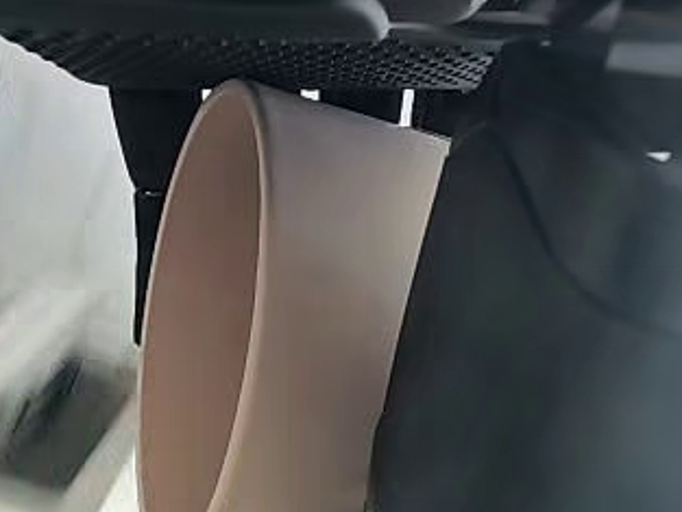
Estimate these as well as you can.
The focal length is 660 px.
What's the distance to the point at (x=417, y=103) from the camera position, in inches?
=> 5.1
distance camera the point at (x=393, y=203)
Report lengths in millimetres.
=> 101
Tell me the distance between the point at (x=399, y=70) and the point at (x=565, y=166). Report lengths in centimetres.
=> 5.7
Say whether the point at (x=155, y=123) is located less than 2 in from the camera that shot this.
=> No.
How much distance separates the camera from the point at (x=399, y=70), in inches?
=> 4.4
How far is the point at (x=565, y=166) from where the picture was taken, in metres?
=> 0.061
